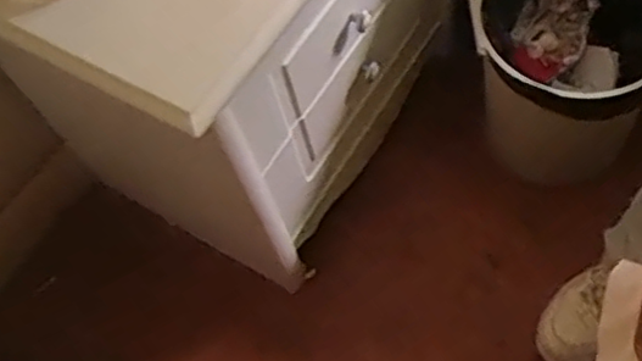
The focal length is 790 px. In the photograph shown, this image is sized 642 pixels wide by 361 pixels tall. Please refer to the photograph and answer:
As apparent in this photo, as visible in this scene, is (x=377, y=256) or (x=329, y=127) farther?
(x=377, y=256)

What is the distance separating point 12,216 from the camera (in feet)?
3.923

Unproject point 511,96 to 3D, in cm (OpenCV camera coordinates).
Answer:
(27.8, -12.2, 112.7)

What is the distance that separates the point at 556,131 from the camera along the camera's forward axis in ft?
3.648

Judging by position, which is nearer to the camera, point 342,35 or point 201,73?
point 201,73

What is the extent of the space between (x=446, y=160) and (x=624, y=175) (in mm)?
253

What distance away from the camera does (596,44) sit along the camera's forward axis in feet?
3.255

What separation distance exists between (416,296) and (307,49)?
0.415 m

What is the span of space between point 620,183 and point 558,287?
17.0cm

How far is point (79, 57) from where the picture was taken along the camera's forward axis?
0.705 m

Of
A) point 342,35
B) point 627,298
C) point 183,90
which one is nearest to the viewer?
point 627,298

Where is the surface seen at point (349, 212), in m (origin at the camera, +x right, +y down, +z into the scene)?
(0.041, 0.046, 1.139)

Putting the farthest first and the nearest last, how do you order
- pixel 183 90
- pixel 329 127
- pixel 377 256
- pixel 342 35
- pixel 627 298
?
pixel 377 256, pixel 329 127, pixel 342 35, pixel 183 90, pixel 627 298

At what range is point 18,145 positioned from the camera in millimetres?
1206

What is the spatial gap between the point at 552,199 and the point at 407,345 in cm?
28.7

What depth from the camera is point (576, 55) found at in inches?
39.08

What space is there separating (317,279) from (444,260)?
18.0cm

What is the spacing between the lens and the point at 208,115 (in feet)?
2.194

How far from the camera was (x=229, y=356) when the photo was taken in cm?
110.0

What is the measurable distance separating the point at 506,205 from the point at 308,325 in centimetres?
32.2

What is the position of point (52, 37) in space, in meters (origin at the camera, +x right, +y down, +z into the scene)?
(-0.234, -0.127, 0.717)

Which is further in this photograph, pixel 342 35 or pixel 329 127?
pixel 329 127

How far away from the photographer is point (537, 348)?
991 mm
